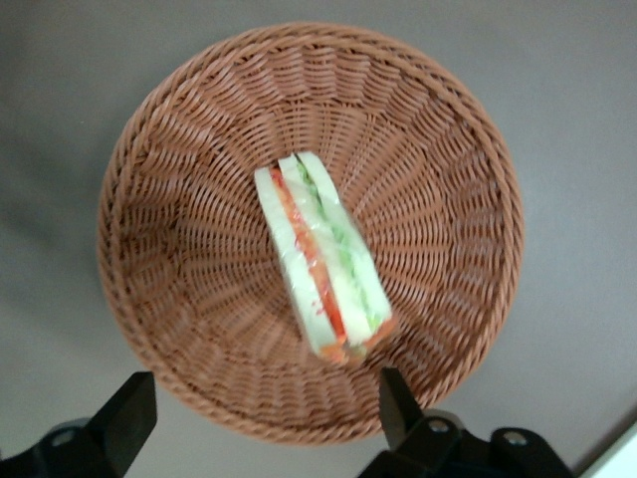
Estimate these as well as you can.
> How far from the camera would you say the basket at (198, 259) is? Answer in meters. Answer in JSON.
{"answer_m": 0.303}
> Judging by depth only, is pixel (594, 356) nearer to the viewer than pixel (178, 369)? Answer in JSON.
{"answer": false}
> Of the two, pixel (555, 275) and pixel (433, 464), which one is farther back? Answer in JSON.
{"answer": "pixel (555, 275)"}
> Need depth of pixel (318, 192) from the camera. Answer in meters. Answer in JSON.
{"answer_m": 0.245}
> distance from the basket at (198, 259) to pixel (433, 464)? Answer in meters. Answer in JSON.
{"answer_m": 0.252}
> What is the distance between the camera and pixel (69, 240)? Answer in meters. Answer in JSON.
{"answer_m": 0.311}
